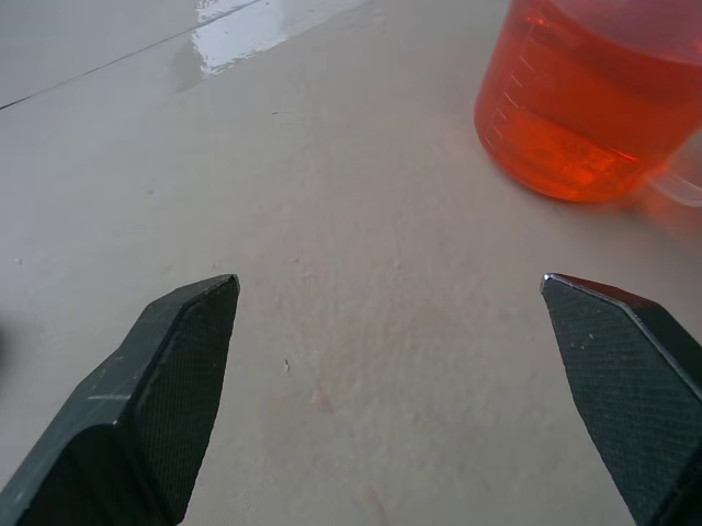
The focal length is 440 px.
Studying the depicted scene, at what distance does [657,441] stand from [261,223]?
0.464ft

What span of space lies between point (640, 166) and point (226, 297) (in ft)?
0.52

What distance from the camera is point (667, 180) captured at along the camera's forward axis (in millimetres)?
183

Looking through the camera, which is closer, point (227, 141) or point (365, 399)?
point (365, 399)

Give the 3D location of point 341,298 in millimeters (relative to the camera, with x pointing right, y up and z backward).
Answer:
(-3, -13, -157)

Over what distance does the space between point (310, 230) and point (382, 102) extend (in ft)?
0.27

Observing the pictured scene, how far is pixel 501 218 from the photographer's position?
6.96 inches

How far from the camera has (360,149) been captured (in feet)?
0.64

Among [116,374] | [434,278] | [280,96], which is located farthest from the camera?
[280,96]

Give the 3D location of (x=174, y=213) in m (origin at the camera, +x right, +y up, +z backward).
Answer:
(-0.069, 0.020, -0.173)

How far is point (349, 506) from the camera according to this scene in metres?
0.12

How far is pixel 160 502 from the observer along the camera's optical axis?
64mm

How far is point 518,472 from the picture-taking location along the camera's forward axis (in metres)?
0.13

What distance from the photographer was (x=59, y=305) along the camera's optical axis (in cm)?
15.2

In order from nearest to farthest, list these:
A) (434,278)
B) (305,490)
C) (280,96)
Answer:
(305,490) → (434,278) → (280,96)

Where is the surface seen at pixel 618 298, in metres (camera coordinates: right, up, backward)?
(0.047, -0.006, -0.075)

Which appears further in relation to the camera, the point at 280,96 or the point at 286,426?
the point at 280,96

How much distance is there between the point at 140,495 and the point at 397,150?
16.5 cm

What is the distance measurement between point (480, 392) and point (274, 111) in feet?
0.49

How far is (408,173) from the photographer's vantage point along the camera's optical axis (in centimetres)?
18.8

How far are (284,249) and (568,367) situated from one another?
0.11m

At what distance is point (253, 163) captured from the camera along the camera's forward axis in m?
0.19

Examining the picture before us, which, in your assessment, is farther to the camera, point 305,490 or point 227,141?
point 227,141
